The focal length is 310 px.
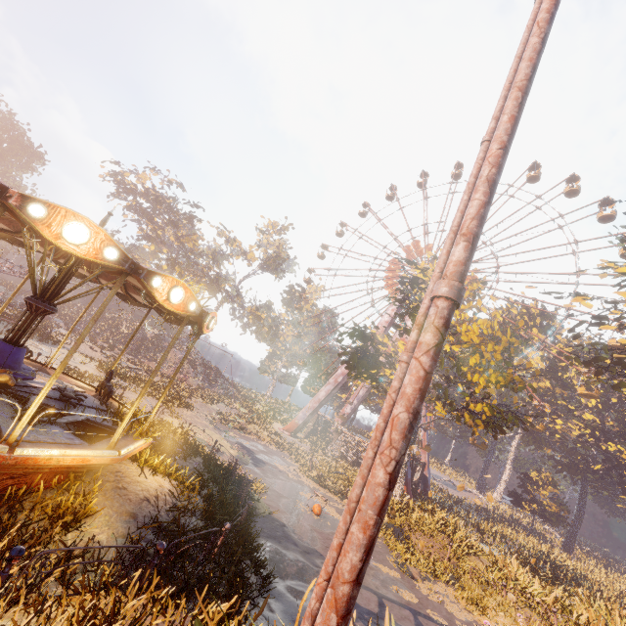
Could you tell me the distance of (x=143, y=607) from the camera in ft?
14.4

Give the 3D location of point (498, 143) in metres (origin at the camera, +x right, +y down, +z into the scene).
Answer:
(1.51, -1.38, 2.55)

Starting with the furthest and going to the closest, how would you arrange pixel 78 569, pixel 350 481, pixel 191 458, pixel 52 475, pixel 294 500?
pixel 350 481, pixel 294 500, pixel 191 458, pixel 52 475, pixel 78 569

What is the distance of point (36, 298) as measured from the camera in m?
7.80

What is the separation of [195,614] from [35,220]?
21.8 ft

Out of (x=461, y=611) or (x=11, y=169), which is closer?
(x=461, y=611)

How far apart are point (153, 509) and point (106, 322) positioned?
2227 inches

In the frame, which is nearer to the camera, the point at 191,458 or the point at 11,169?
the point at 191,458

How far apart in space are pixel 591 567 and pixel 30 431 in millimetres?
56101

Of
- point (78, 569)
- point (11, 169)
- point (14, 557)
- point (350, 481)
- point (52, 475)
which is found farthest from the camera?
point (11, 169)

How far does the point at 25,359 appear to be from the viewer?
1067cm

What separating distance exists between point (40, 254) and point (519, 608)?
9272 cm

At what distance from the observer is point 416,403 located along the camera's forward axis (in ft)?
6.37

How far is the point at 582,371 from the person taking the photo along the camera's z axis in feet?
99.3

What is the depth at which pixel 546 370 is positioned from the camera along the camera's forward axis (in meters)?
51.1

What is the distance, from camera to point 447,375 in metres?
19.6

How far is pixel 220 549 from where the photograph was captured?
283 inches

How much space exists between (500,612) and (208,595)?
43.7 ft

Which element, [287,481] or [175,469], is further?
[287,481]

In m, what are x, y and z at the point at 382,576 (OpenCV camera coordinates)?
(2.66, 10.01, 11.89)

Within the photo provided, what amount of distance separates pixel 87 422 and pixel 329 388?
3282 cm

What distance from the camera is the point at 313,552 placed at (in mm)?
11141

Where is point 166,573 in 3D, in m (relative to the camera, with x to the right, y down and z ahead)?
(-2.39, 4.25, 5.11)
